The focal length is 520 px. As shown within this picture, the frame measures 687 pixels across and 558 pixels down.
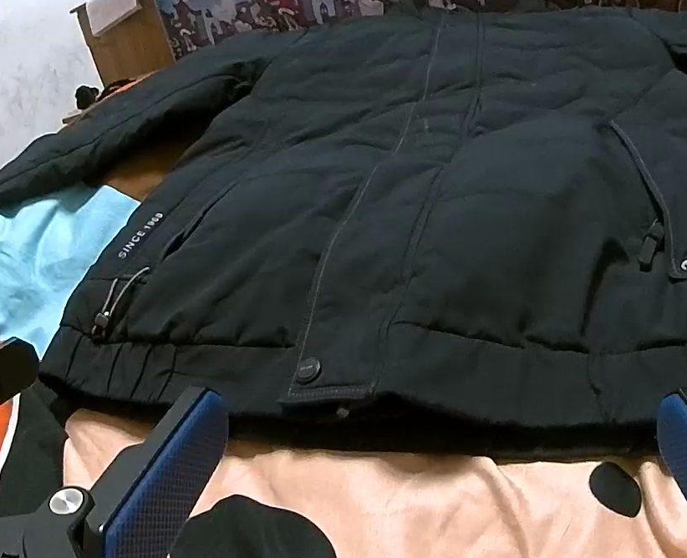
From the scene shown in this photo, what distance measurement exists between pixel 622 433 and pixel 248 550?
15.7cm

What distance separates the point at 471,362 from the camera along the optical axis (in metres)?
0.20

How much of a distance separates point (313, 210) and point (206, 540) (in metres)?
0.20

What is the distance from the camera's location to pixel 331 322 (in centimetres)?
24.7

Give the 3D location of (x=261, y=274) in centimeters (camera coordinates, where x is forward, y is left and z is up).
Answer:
(28.4, 4.6, 0.2)

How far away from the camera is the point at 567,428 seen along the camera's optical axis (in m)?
0.18

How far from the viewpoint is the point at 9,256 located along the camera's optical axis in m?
0.49

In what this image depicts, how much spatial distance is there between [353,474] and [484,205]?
144 mm

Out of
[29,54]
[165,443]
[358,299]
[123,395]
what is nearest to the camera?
[165,443]

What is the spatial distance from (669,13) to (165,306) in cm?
56.7

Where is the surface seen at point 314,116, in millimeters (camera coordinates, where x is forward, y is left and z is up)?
(481, 31, 155)

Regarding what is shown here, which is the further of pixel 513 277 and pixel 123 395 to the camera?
pixel 123 395

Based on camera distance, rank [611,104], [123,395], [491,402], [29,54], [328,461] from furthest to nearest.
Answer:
[29,54] → [611,104] → [123,395] → [328,461] → [491,402]

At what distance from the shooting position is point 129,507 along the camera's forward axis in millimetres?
76

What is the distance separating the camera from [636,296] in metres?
0.20

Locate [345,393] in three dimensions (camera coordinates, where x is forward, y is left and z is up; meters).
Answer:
(0.210, 0.000, -0.047)

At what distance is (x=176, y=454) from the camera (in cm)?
9.3

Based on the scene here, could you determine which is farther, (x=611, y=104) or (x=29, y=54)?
(x=29, y=54)

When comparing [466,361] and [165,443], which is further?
[466,361]

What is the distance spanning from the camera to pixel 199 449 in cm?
10.2

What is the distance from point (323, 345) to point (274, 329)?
31 millimetres

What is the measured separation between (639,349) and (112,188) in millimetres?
519

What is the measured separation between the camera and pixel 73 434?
0.929 feet
